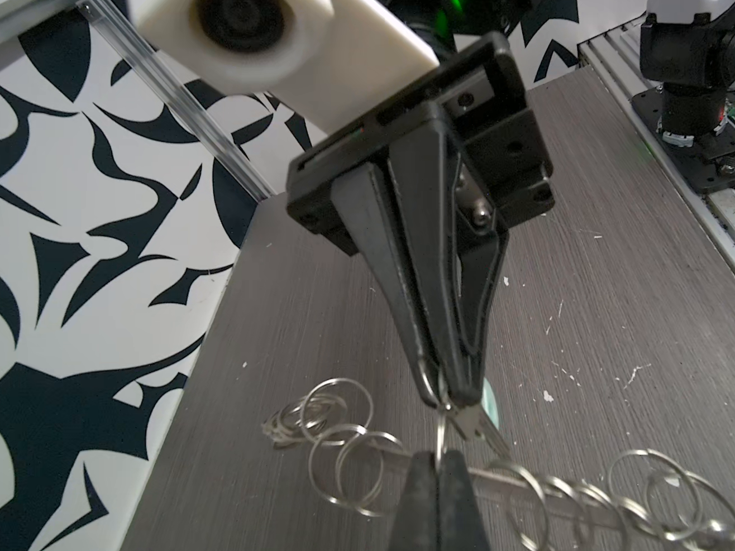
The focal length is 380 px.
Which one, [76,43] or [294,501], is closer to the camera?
[294,501]

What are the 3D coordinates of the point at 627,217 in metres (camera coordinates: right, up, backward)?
(0.298, 0.062, -0.382)

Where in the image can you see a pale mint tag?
(491, 405)

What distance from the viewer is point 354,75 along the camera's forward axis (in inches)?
4.87

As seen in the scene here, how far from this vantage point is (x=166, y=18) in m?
0.085

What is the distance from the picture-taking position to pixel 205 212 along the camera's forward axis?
793mm

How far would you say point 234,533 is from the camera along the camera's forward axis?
0.432 m

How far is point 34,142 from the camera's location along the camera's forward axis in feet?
1.915

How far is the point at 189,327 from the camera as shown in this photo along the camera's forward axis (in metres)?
0.701

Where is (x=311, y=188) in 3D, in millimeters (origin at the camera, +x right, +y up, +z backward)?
(-20, 31, -148)

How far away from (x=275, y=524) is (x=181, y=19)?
43.7 cm

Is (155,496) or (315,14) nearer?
(315,14)

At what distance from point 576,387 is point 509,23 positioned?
0.285m

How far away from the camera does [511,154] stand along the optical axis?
13.5cm

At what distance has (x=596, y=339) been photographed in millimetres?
331

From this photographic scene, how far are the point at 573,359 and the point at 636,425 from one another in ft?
0.238

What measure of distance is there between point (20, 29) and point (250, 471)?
60.9cm

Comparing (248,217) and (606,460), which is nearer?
(606,460)
